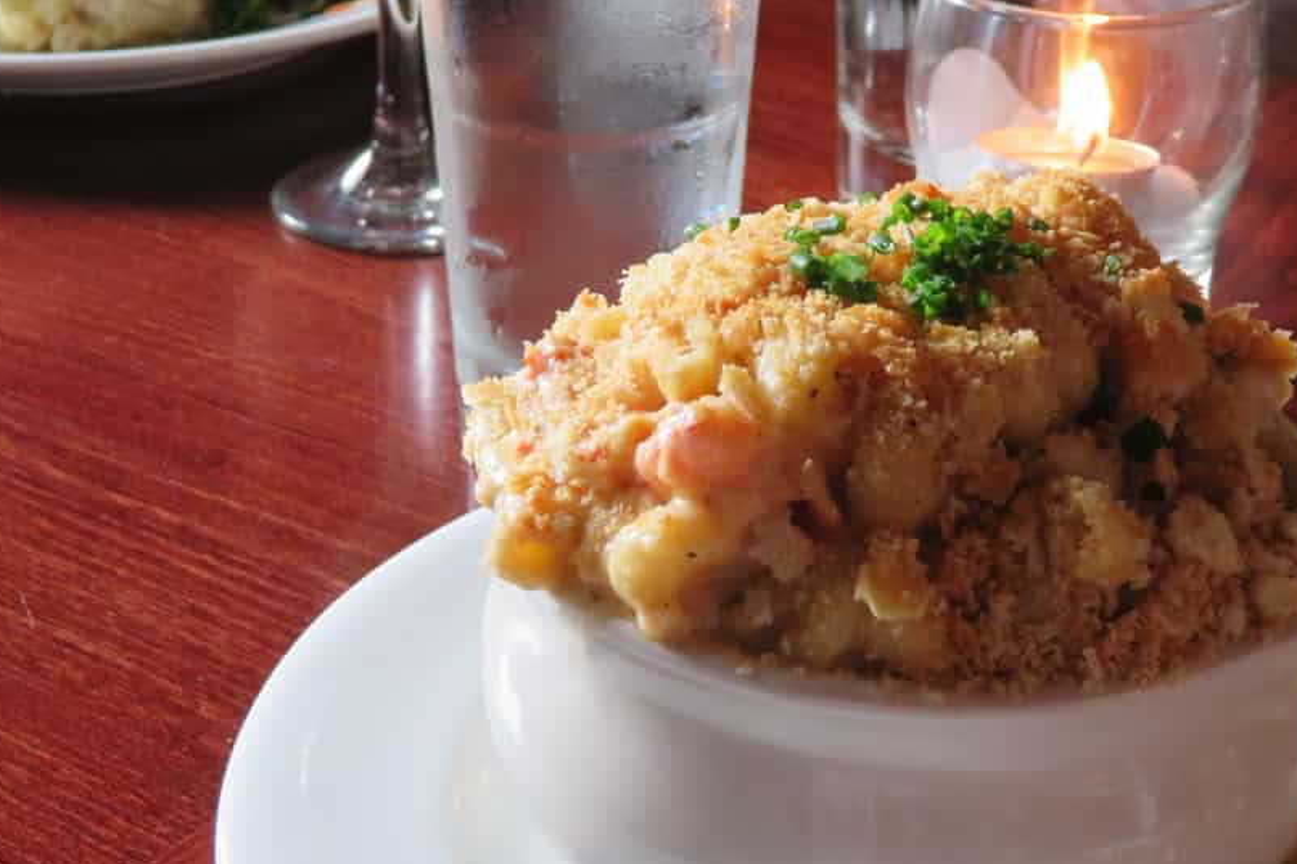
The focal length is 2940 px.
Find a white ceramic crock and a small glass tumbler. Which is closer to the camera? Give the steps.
White ceramic crock: pixel (913, 808), depth ≈ 34.4 cm
Small glass tumbler: pixel (1095, 71), depth ≈ 56.4 cm
Compare the depths: 34.4 < 56.4
Answer: white ceramic crock
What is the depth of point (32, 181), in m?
0.66
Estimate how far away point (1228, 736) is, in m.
0.35
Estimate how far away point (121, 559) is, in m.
0.49
